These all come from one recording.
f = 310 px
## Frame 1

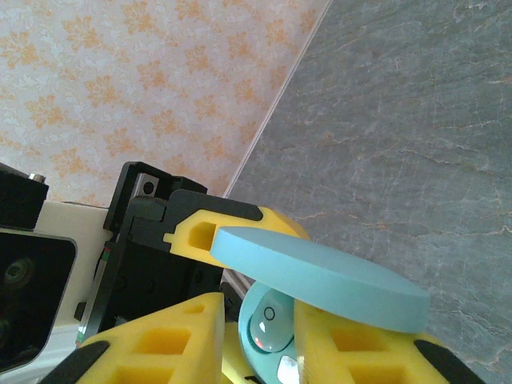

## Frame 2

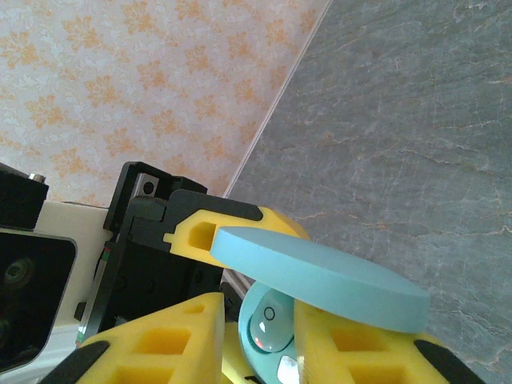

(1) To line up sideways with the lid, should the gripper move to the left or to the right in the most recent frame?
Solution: right
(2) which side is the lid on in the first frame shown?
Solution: right
